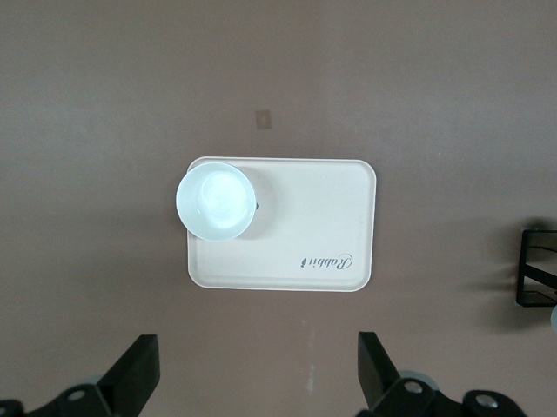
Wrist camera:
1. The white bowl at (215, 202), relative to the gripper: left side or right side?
left
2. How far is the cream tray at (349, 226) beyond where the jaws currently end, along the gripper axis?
about 397 millimetres
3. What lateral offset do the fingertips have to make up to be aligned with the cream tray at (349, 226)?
right by 122 millimetres
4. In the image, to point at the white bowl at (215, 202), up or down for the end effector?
up
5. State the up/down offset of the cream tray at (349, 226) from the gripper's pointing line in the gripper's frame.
up by 4 millimetres
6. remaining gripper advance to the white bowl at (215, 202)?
about 382 millimetres
